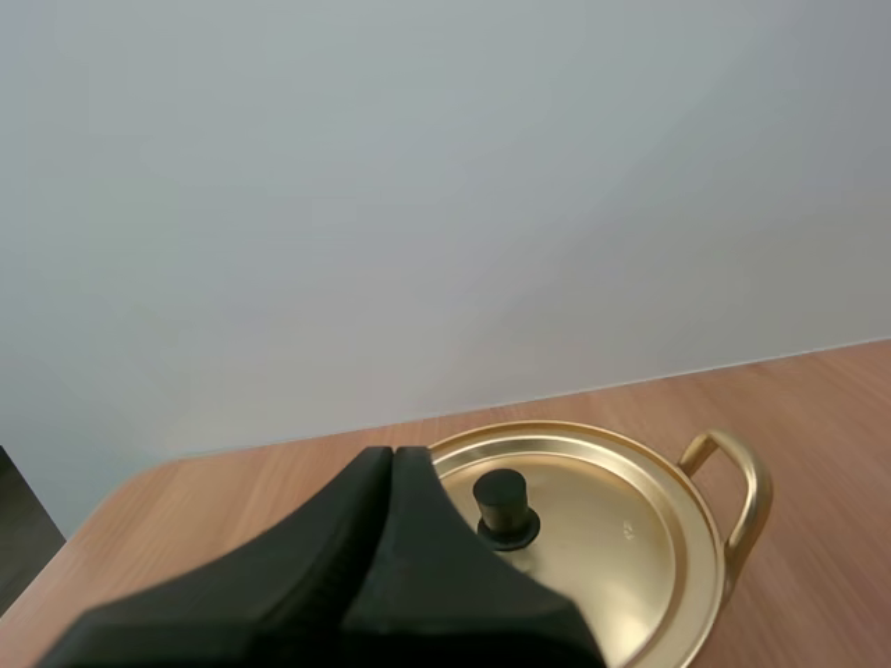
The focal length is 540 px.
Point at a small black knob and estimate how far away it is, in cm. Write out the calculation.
Position in the image: (508, 525)
Edge pixels: (502, 469), (511, 550)
Apparent size = √((511 - 502)² + (550 - 469)²) = 81 px
Actual size ≈ 3.3 cm
Distance from the camera = focal length × actual size / apparent size = 540 × 3.3 / 81 = 22.0 cm
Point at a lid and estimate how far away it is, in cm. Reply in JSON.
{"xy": [627, 542], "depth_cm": 22.2}
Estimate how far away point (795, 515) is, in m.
0.295
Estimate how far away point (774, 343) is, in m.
0.434
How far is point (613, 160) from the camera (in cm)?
36.9
